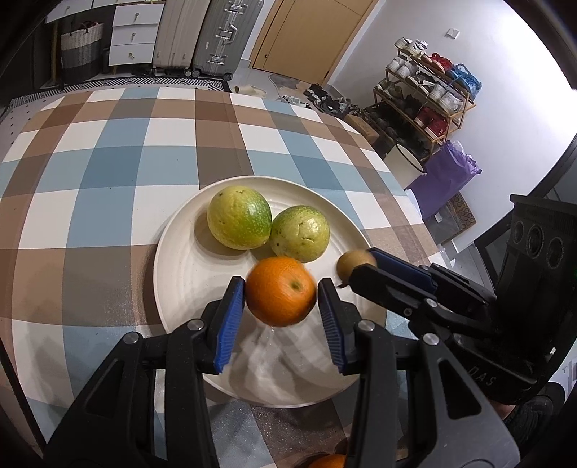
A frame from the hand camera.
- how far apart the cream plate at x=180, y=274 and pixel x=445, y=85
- Approximately 68.4 inches.
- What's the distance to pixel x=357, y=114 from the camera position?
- Approximately 63.6 inches.
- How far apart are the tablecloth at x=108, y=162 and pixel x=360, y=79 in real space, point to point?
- Approximately 100.6 inches.
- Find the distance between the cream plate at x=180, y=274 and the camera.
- Approximately 6.0 inches.
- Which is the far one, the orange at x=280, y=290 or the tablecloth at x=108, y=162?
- The tablecloth.
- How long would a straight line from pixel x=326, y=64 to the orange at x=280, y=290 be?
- Approximately 111.4 inches.
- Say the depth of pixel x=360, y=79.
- Approximately 76.5 inches.
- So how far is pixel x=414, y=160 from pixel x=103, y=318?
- Approximately 60.3 inches.
